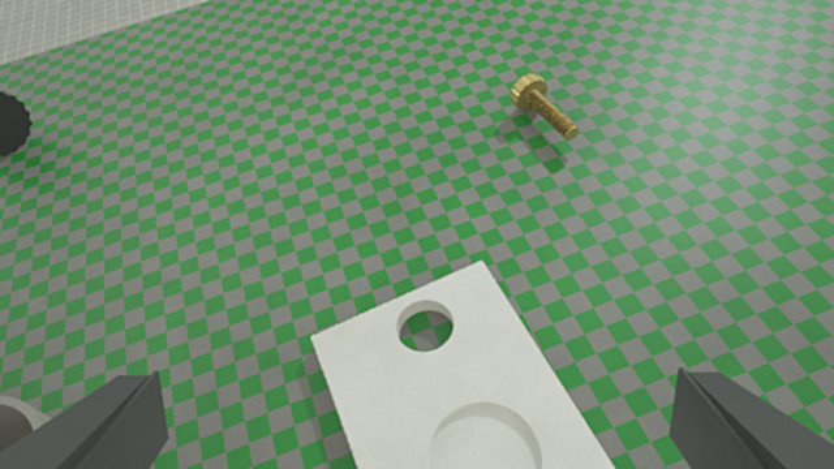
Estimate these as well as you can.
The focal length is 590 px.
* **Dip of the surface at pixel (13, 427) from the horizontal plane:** 87 degrees
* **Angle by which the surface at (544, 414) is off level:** 0 degrees
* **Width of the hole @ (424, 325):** 2.3 centimeters
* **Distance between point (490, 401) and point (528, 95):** 16.3 centimeters
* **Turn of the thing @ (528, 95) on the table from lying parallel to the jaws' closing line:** 64 degrees
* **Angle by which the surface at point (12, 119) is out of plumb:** 0 degrees
